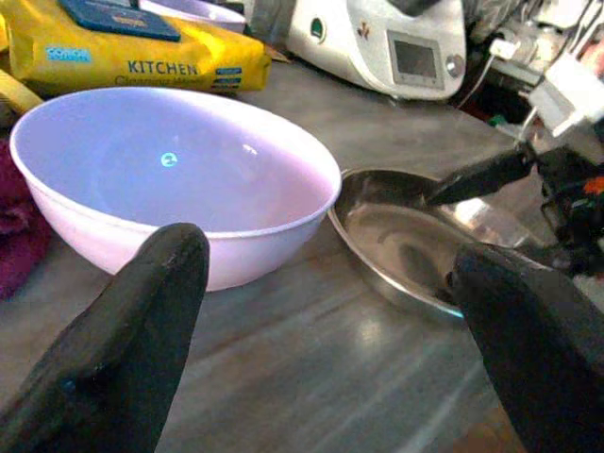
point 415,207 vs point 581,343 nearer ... point 581,343
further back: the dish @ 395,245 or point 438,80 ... point 438,80
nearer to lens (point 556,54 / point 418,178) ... point 418,178
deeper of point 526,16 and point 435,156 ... point 526,16
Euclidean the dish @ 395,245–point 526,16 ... 86.2 cm
